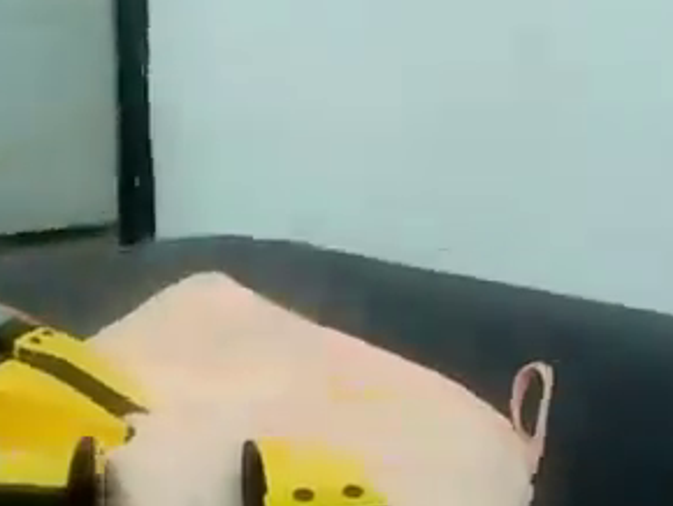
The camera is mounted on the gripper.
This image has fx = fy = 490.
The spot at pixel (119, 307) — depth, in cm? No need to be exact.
About 35 centimeters
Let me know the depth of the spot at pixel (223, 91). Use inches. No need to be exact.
About 27 inches
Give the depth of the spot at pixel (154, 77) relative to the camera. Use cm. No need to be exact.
About 79 centimeters
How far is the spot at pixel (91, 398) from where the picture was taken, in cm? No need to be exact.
About 15 centimeters
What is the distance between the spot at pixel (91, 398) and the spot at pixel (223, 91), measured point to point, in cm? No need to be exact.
About 61 centimeters
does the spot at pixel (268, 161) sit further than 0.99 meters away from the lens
No
